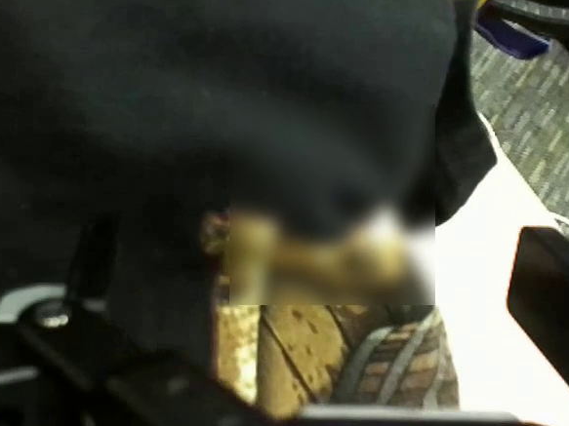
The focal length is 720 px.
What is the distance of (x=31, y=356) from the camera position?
0.340ft

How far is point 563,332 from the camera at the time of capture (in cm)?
15.0

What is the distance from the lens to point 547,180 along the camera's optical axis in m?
1.841

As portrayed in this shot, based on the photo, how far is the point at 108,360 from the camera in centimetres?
9.9

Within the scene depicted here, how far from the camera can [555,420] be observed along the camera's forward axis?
323 millimetres

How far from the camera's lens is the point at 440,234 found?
32.1cm

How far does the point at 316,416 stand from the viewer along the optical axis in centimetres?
9.9

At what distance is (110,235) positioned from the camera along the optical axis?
0.141 meters

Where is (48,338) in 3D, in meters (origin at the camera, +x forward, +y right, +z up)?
(0.104, -0.035, -0.019)

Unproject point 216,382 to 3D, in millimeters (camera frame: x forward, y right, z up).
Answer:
(93, -9, -22)

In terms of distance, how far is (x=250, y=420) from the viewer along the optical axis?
0.284 ft

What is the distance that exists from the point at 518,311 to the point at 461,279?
0.499 feet

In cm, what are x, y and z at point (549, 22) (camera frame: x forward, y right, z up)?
(66.5, 23.3, 17.1)
